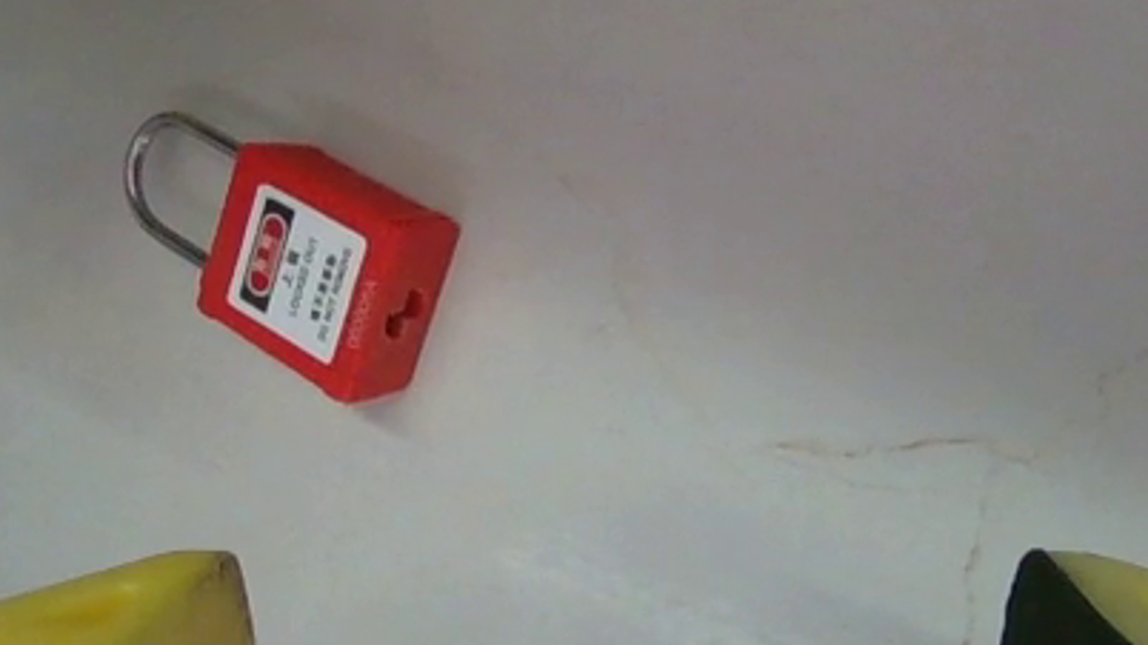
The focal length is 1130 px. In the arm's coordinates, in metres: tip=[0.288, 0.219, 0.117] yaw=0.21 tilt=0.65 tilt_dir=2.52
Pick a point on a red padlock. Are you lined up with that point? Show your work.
Red padlock: at (324, 272)
Going straight down, the gripper lands at: (915, 410)
Error right in the image ≈ -0.110 m
Error up in the image ≈ 0.020 m
Image right, in the arm's axes = (cos(yaw), sin(yaw)) = (cos(0.21), sin(0.21)) = (0.978, 0.208)
Image up, in the arm's axes = (-sin(yaw), cos(yaw)) = (-0.208, 0.978)
Move = error right × image right + error up × image up = -0.110 × (0.978, 0.208) + 0.020 × (-0.208, 0.978) = (-0.112, -0.003) m
New position = tip + move = (0.288, 0.219) + (-0.112, -0.003) = (0.176, 0.216) m
Distance to move = √((-0.112)² + (-0.003)²) = 0.112 m
Lined up (within 0.02 m)? 0.112 ≥ 0.02, so no
